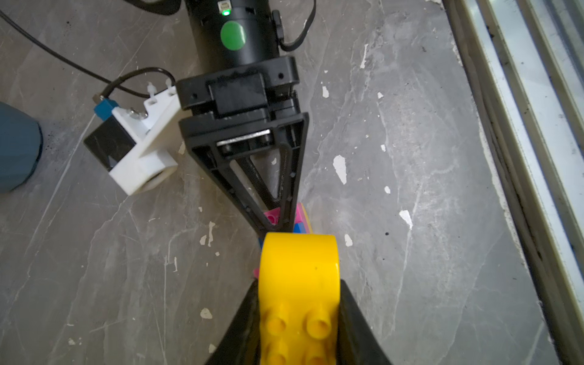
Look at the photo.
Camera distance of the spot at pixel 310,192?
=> Relative to the camera, the spot at pixel 310,192 sits at a depth of 0.201 metres.
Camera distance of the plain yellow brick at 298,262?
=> Relative to the camera, the plain yellow brick at 298,262 sits at a depth of 0.076 metres.
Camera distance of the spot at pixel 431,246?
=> Relative to the camera, the spot at pixel 431,246 sits at a depth of 0.174 metres.
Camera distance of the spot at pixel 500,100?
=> Relative to the camera, the spot at pixel 500,100 sits at a depth of 0.179 metres.
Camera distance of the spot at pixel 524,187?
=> Relative to the camera, the spot at pixel 524,187 sits at a depth of 0.168 metres.
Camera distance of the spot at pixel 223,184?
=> Relative to the camera, the spot at pixel 223,184 sits at a depth of 0.128 metres.
